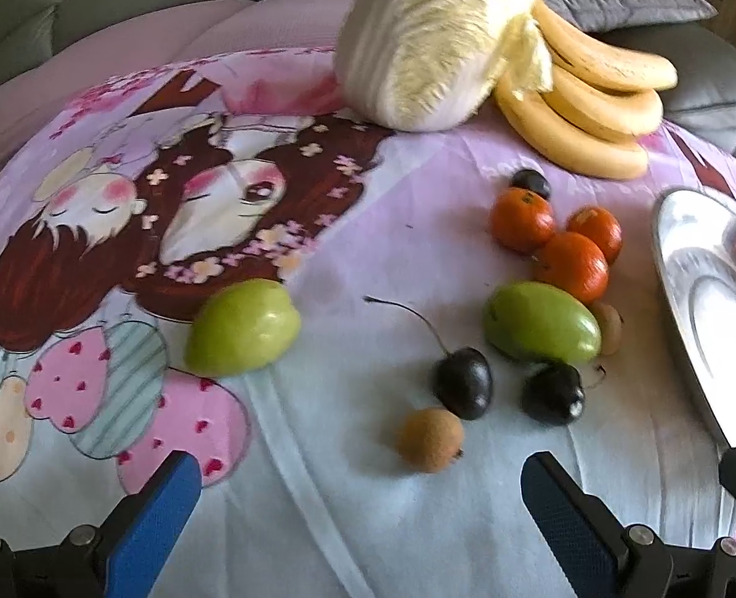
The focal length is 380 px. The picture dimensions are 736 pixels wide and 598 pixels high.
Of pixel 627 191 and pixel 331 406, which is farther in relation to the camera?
pixel 627 191

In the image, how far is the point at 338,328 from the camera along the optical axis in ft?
0.571

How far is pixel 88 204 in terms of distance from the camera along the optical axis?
21.1 centimetres

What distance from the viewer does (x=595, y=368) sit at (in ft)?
0.540

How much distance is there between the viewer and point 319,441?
0.475 feet

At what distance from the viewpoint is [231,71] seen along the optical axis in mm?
335

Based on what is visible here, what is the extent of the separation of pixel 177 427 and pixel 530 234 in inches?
7.81

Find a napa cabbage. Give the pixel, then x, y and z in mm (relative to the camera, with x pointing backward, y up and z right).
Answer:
[435, 28], at (-175, 158, 39)

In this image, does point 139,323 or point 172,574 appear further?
point 139,323

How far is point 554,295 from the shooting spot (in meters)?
0.155

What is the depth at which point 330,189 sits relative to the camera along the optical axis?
0.224m

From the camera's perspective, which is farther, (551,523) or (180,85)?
(180,85)

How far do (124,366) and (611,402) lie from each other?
24.5cm

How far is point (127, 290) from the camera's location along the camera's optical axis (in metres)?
0.184

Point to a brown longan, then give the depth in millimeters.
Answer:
[430,439], 129 millimeters

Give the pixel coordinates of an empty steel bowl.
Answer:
(731, 305)

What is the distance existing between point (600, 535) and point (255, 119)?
316mm

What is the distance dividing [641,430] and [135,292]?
0.919 feet

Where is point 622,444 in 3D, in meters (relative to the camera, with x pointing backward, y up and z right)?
(-0.142, -0.066, 0.124)

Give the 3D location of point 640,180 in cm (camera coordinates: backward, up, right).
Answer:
(-26.3, 11.5, 24.2)
